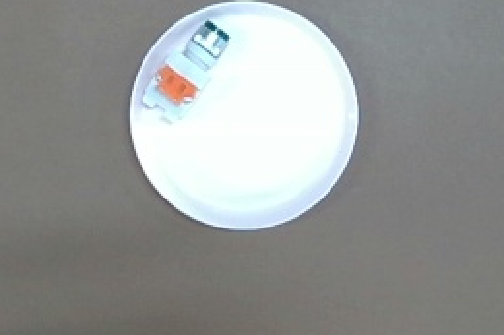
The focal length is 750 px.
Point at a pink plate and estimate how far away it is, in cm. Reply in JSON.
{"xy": [280, 157], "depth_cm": 62.6}
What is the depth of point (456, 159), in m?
0.627
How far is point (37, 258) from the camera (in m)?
0.644
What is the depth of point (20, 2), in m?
0.618
